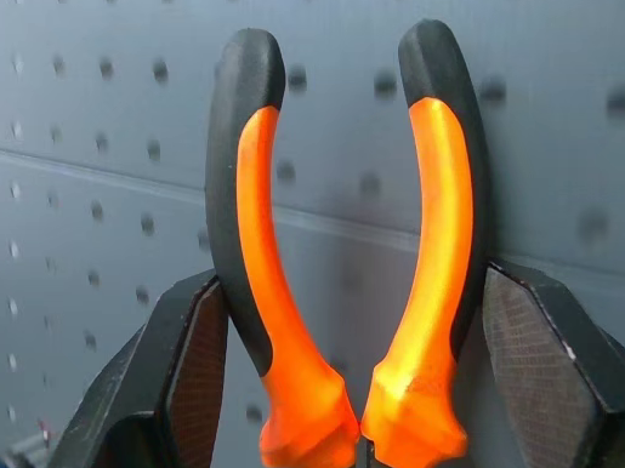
measured depth of the surface at (456, 24):
10.8 centimetres.
range to the surface at (568, 15):
9.8 centimetres.
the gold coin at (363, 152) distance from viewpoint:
Not in view.
deeper of the surface at (340, 348) and the pliers at (442, 230):
The surface at (340, 348).
